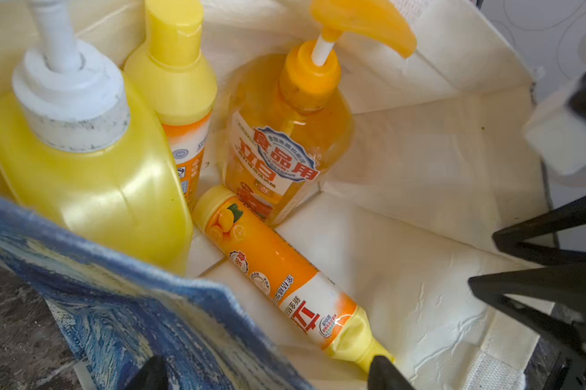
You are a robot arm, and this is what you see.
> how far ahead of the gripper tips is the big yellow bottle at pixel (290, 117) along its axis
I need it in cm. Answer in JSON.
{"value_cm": 15.1}
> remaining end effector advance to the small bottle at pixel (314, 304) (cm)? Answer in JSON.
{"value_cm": 14.5}
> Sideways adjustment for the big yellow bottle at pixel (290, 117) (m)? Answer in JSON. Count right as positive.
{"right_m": 0.016}
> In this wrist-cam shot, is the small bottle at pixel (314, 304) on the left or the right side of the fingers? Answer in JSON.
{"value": "right"}
